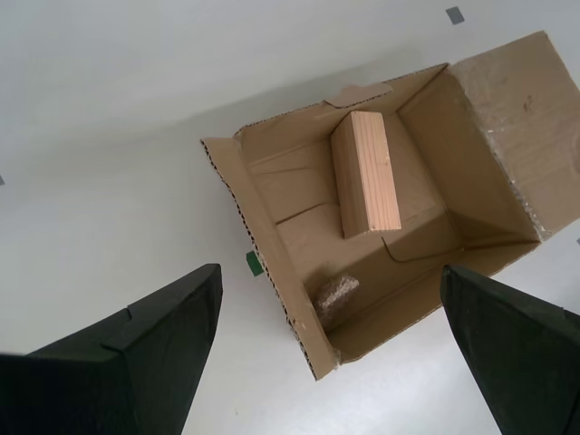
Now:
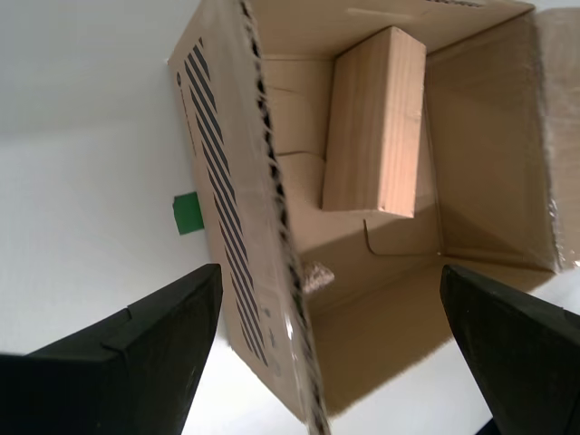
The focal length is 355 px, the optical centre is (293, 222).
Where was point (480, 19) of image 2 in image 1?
[412, 84]
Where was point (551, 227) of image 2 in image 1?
[522, 207]
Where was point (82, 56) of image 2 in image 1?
[182, 189]
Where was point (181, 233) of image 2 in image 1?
[255, 275]
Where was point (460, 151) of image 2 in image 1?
[446, 168]
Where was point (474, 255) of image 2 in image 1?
[485, 244]
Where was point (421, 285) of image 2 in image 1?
[439, 277]
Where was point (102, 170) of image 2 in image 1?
[203, 248]
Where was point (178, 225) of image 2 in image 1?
[252, 271]
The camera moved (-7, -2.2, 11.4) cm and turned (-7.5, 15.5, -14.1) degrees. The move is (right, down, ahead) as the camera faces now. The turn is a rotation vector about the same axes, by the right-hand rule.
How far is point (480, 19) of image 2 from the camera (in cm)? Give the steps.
Match in image 1: (412, 84)
Lens distortion: small
Corrected for the turn = (412, 84) rotated by (7.5, -15.5, 14.1) degrees = (351, 61)
Parallax in x = 351 - 480 = -129 px
Pixels from centre = 351 - 293 = 58 px
Depth = (focal length * move right - pixels from centre * move ahead) / parallax = (355 * (-7) - 58 * 11.4) / (-129) = (-2485 - 661.2) / (-129) = -3146.2 / (-129) = 24.4 cm
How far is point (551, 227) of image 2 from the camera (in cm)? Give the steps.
Match in image 1: (522, 207)
Lens distortion: small
Corrected for the turn = (522, 207) rotated by (7.5, -15.5, 14.1) degrees = (408, 204)
Parallax in x = 408 - 551 = -143 px
Pixels from centre = 408 - 293 = 115 px
Depth = (focal length * move right - pixels from centre * move ahead) / parallax = (355 * (-7) - 115 * 11.4) / (-143) = (-2485 - 1311) / (-143) = -3796 / (-143) = 26.5 cm
